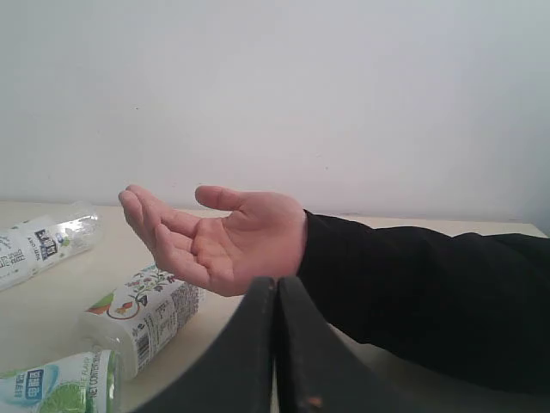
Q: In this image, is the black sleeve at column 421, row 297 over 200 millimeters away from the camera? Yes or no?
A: Yes.
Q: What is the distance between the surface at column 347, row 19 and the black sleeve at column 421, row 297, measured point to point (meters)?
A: Approx. 0.438 meters.
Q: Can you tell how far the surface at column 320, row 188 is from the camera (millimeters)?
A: Approx. 716 millimeters.
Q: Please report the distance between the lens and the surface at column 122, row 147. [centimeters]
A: Approx. 69.1 centimeters.
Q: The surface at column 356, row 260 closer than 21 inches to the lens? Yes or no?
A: Yes.
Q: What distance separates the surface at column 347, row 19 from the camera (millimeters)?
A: Approx. 597 millimeters.
